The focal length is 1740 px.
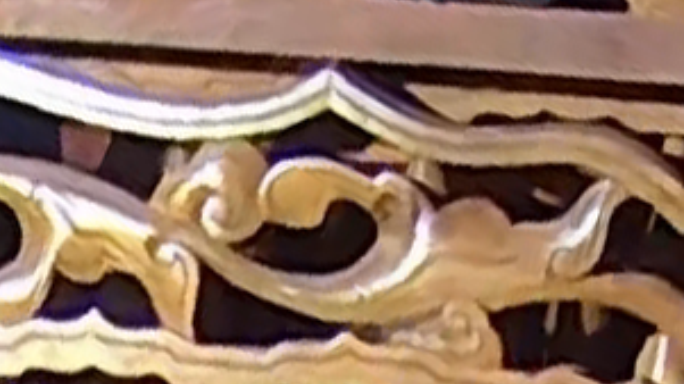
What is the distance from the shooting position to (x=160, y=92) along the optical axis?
2.455ft

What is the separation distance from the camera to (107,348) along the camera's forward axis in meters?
0.73

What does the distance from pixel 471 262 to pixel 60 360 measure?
0.18 meters

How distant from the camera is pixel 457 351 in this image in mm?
691

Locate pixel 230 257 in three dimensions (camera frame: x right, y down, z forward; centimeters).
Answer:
(-4.5, 2.7, 71.0)

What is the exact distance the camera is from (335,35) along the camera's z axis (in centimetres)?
71.5

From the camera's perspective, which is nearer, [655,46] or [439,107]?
[655,46]

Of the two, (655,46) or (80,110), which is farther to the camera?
(80,110)

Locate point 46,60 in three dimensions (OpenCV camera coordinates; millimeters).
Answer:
(-126, -56, 747)

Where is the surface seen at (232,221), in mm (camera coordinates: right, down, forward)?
(-46, 12, 731)

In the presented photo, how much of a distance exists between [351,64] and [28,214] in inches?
5.96

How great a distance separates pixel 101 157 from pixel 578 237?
9.23 inches

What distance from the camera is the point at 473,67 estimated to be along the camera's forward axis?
69.7 centimetres

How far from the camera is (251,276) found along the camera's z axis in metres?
0.71

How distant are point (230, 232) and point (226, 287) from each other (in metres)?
0.03

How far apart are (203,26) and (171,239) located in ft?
0.30

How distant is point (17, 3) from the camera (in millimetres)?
737

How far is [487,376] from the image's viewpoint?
2.253 feet

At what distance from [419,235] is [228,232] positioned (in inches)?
3.37

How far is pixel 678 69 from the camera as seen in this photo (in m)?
0.67

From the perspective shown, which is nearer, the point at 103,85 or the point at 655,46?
the point at 655,46
